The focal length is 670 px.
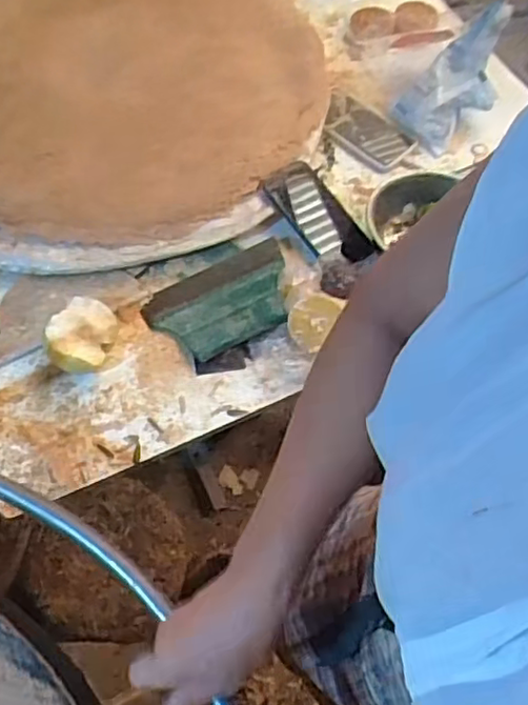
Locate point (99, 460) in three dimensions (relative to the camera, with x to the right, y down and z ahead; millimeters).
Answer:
(-190, 124, 760)

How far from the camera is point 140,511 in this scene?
3.790 feet

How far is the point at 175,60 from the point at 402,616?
892 millimetres

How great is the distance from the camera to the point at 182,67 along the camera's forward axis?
1.00 metres

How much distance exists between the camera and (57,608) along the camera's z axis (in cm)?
107.5

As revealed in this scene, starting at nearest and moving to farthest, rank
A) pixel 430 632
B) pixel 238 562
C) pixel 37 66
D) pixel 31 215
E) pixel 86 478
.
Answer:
pixel 430 632, pixel 238 562, pixel 86 478, pixel 31 215, pixel 37 66

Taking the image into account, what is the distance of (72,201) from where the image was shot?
0.89m

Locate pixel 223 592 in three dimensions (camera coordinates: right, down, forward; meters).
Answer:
(-0.029, 0.170, 0.466)

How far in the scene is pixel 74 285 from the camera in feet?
2.84

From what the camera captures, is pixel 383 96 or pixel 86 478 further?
pixel 383 96

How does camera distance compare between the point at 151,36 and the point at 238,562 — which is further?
the point at 151,36

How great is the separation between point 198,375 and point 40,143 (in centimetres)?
39.4

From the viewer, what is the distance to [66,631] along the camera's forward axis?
1056 millimetres

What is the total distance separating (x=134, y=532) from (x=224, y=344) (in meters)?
0.47

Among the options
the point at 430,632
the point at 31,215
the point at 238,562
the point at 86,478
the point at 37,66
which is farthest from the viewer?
the point at 37,66

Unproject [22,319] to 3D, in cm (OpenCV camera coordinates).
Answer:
(-30.6, -4.2, 84.1)

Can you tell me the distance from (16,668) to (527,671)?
37.2 centimetres

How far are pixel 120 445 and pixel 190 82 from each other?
540 millimetres

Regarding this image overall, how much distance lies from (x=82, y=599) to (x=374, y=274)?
884mm

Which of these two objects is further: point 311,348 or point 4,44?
point 4,44

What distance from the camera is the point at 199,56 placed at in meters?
1.01

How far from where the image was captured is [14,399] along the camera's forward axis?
79.8cm

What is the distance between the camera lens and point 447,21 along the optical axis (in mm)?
1028
